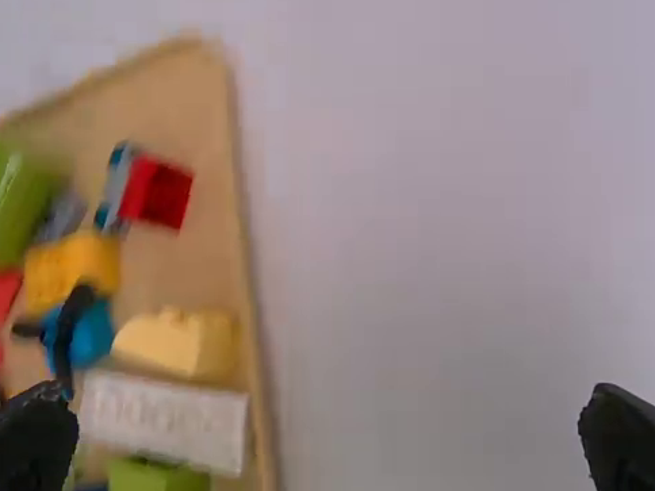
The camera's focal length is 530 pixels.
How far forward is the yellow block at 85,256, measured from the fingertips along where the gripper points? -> The yellow block at 85,256 is 16.7 cm ahead.
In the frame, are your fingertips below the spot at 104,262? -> Yes.
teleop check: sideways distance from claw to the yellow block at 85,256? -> 12.2 cm left.
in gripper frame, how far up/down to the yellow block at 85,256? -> Move the gripper 6.4 cm down.
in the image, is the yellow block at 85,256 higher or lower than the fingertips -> In the image, the yellow block at 85,256 appears higher than the fingertips.
